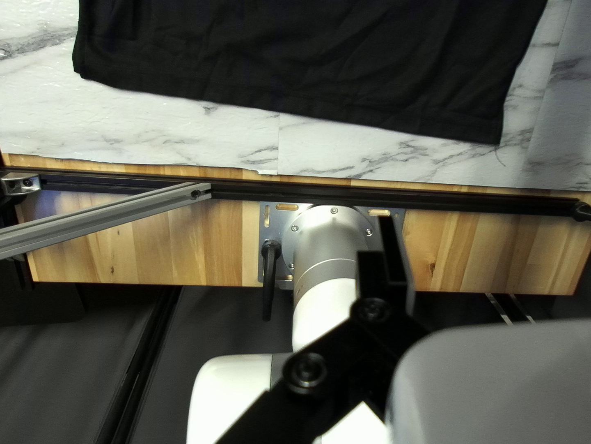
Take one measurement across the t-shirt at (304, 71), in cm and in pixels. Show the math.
Physical size ≈ 47.1 cm
Opposite edges: (76, 71), (514, 71)
Size in the image = 514 - 76 = 438 px
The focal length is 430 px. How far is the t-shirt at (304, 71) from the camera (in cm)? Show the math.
Distance from the camera = focal length * physical size / size in the image = 430 * 47.1 / 438 = 46.2 cm
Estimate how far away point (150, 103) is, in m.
0.473
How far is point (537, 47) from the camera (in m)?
0.483
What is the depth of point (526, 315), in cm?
65.9
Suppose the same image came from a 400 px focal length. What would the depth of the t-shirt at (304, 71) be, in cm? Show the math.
Distance from the camera = focal length * physical size / size in the image = 400 * 47.1 / 438 = 43.0 cm
